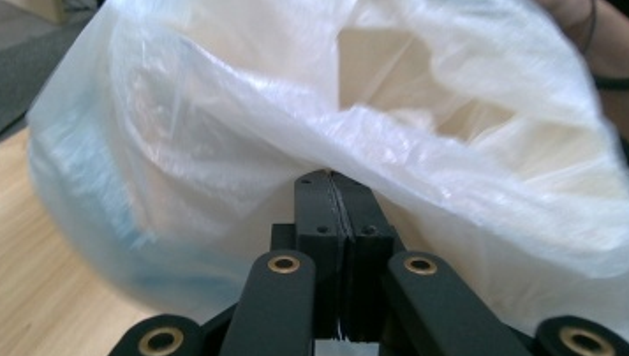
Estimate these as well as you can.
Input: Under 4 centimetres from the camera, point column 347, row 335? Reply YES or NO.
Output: NO
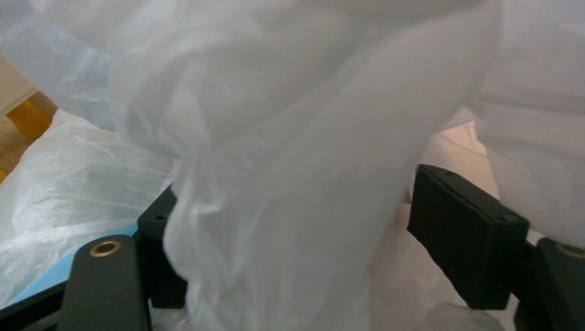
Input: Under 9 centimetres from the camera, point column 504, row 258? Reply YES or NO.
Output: YES
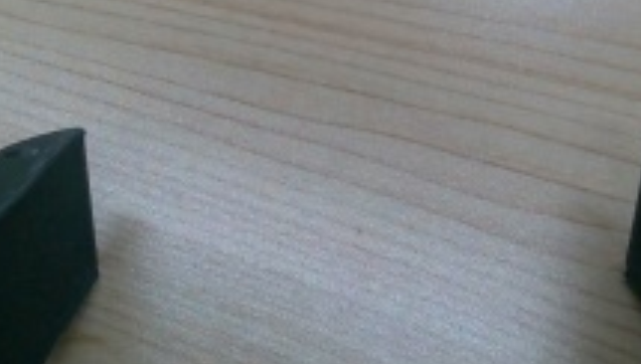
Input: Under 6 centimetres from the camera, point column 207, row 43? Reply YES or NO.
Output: NO
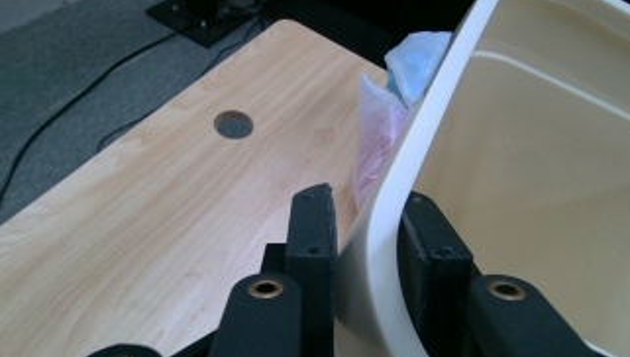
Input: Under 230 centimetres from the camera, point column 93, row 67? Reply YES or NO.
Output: YES
